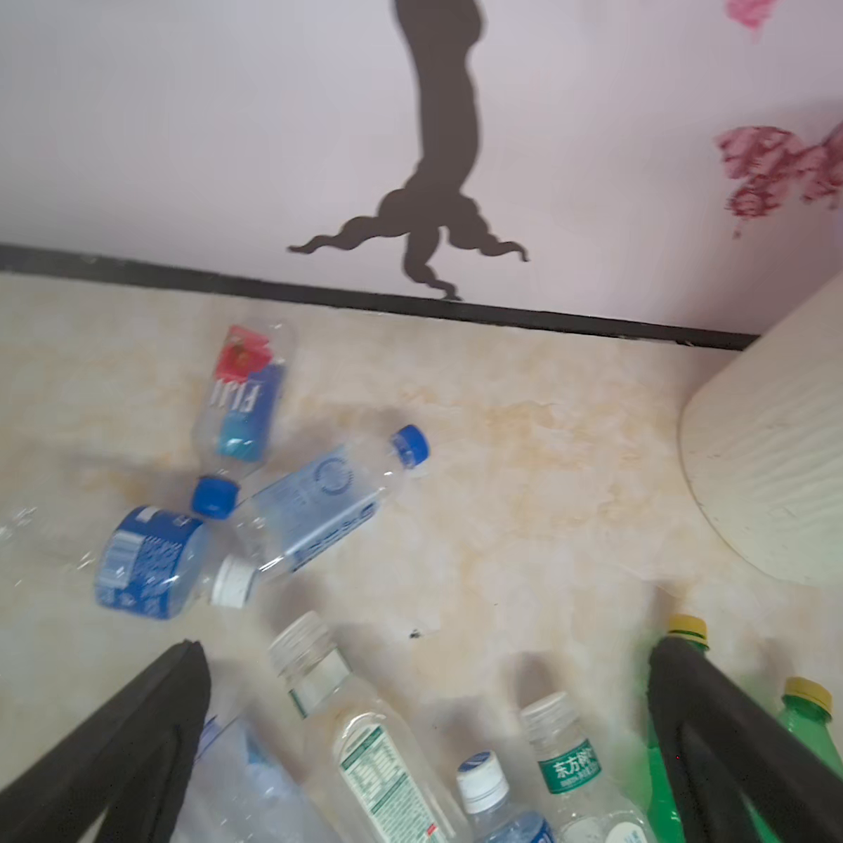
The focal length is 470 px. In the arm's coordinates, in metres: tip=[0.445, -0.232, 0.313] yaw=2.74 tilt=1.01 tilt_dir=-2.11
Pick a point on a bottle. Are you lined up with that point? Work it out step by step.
Bottle: pixel (390, 800)
Where the gripper would land, going straight down: (339, 692)
Gap right in the image ≈ 0.033 m
Gap up in the image ≈ -0.052 m
Image right, in the arm's axes = (cos(yaw), sin(yaw)) = (cos(2.74), sin(2.74)) = (-0.920, 0.391)
Image up, in the arm's axes = (-sin(yaw), cos(yaw)) = (-0.391, -0.920)
Move = gap right · image right + gap up · image up = 0.033 · (-0.920, 0.391) + (-0.052) · (-0.391, -0.920) = (-0.010, 0.061) m
Target = tip + move = (0.445, -0.232) + (-0.010, 0.061) = (0.435, -0.171) m
Distance to move = √((-0.010)² + 0.061²) = 0.062 m
Lined up (within 0.02 m)? 0.062 ≥ 0.02, so no
